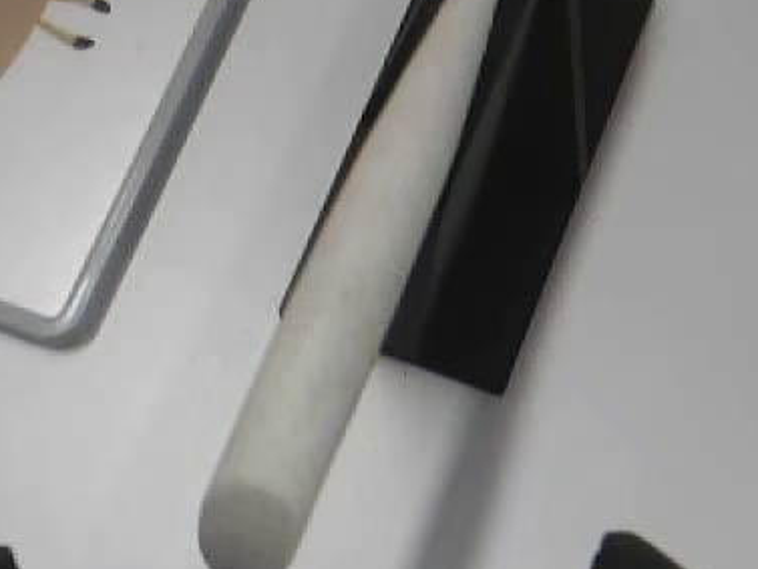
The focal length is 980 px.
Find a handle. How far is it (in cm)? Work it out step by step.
Location: (310, 381)
Edges: (308, 255), (401, 294)
Size in the image = sqrt((401 - 308)^2 + (294 - 255)^2) = 101 px
Physical size: about 1.8 cm
Depth = focal length * physical size / size in the image = 980 * 1.8 / 101 = 17.5 cm
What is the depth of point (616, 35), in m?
0.333
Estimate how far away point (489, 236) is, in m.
0.318
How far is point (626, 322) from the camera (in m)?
0.314
